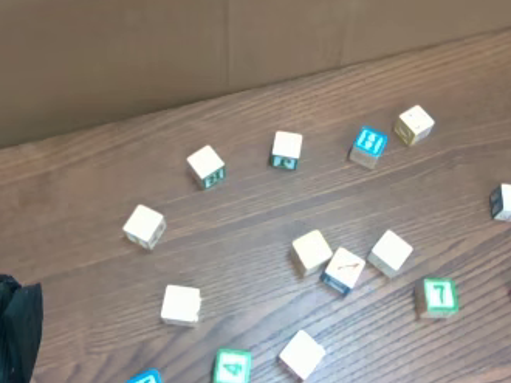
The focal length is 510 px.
Measured from the fingertips, the white block at (302, 352) is fifteen inches away.
